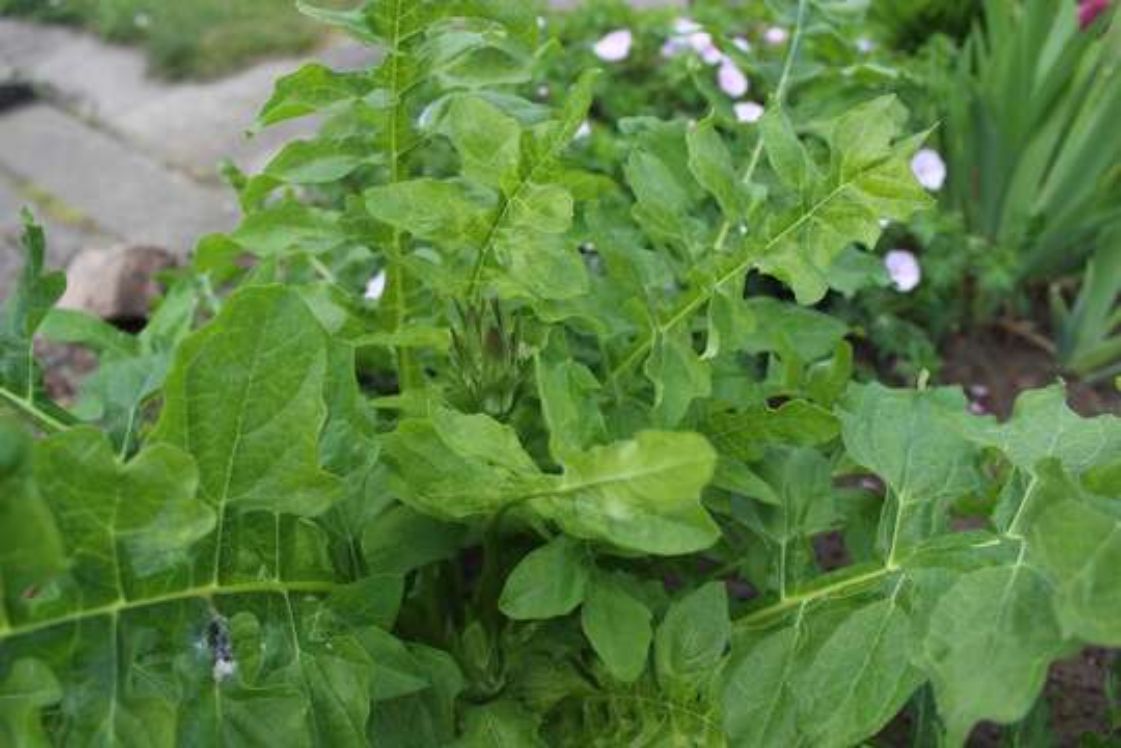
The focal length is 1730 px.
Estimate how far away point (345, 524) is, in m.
1.20
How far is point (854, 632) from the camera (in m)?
1.09
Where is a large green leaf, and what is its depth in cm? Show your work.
Location: (578, 497)
Edge pixels: (387, 456), (711, 518)
Size in the image = sqrt((711 - 387)^2 + (518 - 456)^2) = 330 px
Real size: about 20.0 cm
Distance = focal length * real size / size in the image = 1730 * 20.0 / 330 = 104.8 cm
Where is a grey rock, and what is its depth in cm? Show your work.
Location: (115, 281)
Edge pixels: (59, 300), (173, 264)
Size in the image = sqrt((173 - 59)^2 + (300 - 264)^2) = 120 px
Real size: about 12.3 cm
Distance = focal length * real size / size in the image = 1730 * 12.3 / 120 = 177.3 cm
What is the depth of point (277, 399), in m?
1.05
